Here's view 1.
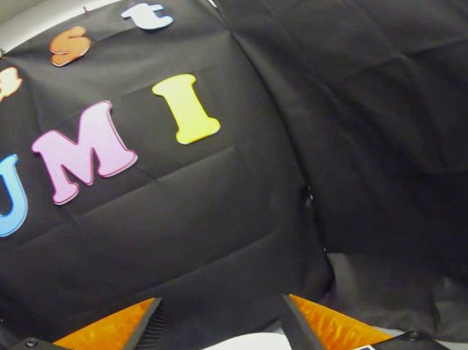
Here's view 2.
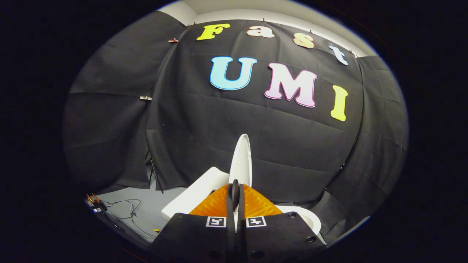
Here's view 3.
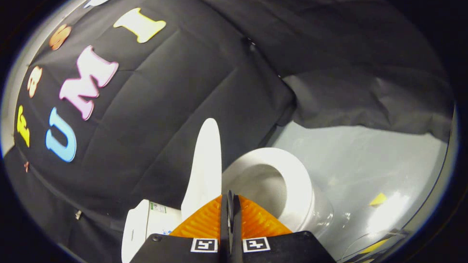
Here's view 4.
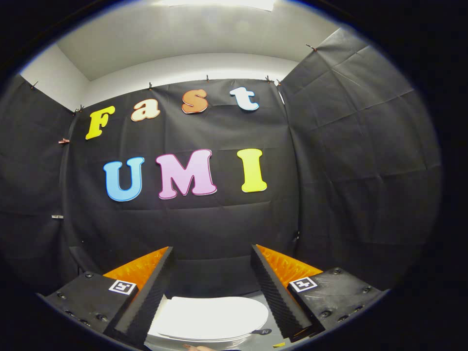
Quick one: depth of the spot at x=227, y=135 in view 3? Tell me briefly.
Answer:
The depth is 74.8 centimetres.
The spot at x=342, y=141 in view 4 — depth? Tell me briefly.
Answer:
Roughly 72.3 centimetres from the viewpoint.
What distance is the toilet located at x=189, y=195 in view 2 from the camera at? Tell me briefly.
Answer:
About 27.9 centimetres from the camera.
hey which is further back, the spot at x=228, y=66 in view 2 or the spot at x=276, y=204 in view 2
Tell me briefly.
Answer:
The spot at x=276, y=204 in view 2 is the farther one.
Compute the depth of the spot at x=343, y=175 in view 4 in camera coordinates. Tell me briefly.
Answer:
I'd estimate 71.8 centimetres.
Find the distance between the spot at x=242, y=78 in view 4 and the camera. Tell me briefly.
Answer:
125.1 centimetres.
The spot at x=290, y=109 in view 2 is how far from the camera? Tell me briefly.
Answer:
That's 67.0 centimetres.
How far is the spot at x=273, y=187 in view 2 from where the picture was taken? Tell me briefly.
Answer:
I'd estimate 76.5 centimetres.
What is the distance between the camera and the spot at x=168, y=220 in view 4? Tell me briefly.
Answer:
80.7 centimetres, roughly.
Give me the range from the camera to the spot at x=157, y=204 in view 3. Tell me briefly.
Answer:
Somewhere near 44.1 centimetres.
